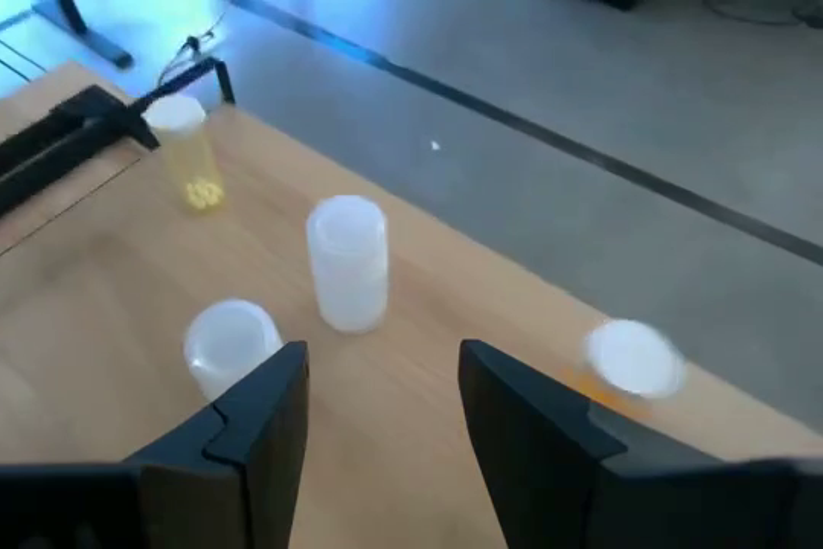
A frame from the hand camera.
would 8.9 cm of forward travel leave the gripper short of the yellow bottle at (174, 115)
yep
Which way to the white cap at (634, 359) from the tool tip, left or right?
right
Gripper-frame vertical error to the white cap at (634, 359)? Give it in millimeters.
23 down
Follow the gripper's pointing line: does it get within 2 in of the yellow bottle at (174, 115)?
nope
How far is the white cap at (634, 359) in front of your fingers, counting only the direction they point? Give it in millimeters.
39
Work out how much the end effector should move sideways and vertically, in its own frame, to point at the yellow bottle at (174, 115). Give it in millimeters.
91 left, 45 up
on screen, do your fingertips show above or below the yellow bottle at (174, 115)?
below
